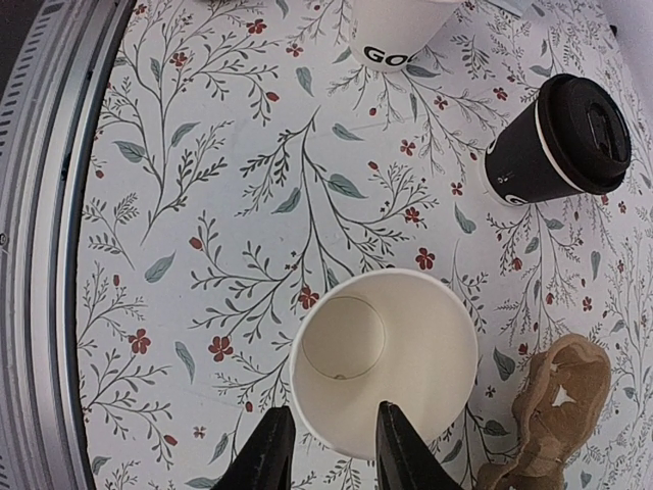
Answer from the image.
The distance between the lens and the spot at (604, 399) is 23 centimeters.
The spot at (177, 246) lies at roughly 24 centimeters from the camera.
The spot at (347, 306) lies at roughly 25 centimeters from the camera.
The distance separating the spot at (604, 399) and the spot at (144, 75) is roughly 51 centimeters.
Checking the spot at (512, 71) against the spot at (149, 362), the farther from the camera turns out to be the spot at (512, 71).
